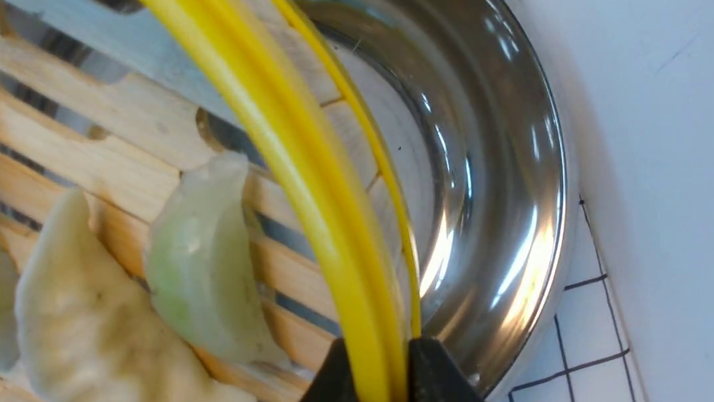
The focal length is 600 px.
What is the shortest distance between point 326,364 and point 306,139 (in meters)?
0.04

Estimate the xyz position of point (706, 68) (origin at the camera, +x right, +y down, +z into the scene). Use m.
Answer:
(0.163, -0.062, 0.284)

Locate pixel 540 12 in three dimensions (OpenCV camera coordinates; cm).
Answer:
(11.2, -11.4, 37.3)

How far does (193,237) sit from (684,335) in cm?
32.2

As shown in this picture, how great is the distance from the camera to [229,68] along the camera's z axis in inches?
2.82

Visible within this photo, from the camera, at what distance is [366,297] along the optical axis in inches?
3.16

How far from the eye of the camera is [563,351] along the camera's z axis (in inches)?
13.75

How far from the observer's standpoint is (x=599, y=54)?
33.9 cm

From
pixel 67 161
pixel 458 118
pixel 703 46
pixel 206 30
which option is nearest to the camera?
pixel 206 30

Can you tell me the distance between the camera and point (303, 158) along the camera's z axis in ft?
0.25

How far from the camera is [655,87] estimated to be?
313 millimetres

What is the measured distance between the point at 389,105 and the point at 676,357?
0.742 ft

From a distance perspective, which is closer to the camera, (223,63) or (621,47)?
(223,63)

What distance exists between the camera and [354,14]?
324mm

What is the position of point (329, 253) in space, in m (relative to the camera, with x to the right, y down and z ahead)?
(-0.004, 0.007, 0.078)

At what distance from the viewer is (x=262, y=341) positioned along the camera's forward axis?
5.18 inches

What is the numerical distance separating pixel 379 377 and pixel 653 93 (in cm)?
28.8

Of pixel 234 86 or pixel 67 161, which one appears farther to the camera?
pixel 67 161

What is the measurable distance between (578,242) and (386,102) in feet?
0.47

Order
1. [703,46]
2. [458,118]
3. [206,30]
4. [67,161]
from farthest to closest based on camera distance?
[458,118] > [703,46] > [67,161] > [206,30]

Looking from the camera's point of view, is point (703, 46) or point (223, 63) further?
point (703, 46)

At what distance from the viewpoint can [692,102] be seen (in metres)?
0.30

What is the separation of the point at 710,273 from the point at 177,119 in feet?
0.97
